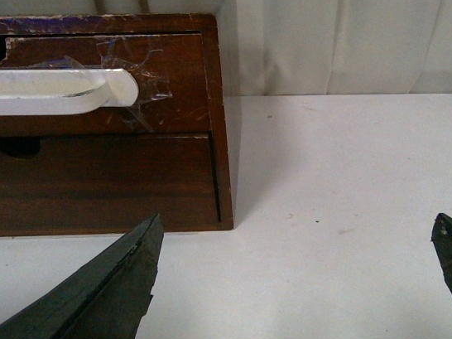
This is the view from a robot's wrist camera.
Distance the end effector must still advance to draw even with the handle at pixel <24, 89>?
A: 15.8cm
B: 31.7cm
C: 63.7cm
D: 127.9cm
A
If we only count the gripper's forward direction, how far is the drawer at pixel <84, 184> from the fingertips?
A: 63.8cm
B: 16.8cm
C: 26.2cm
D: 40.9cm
B
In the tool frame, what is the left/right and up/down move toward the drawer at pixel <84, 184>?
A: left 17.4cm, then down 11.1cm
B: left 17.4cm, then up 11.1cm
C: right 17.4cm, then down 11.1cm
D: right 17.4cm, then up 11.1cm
A
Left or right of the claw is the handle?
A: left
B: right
A
